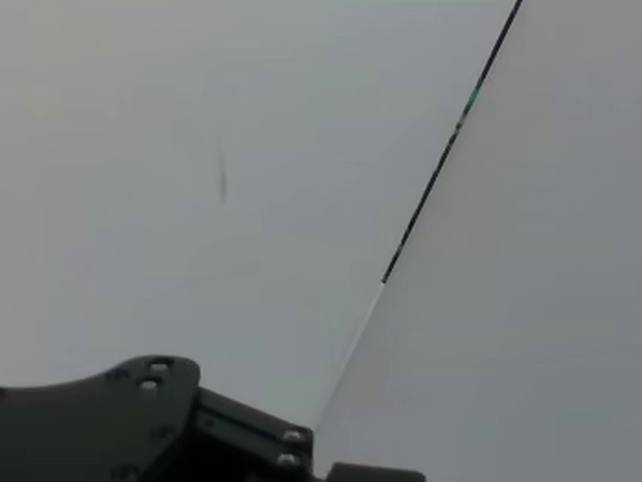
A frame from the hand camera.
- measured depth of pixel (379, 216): 0.910 metres
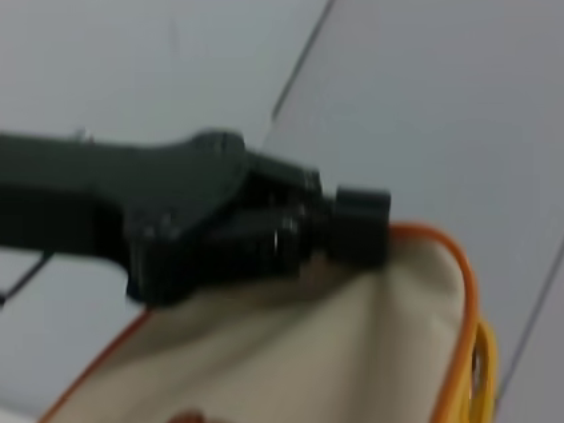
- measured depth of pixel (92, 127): 0.818 metres
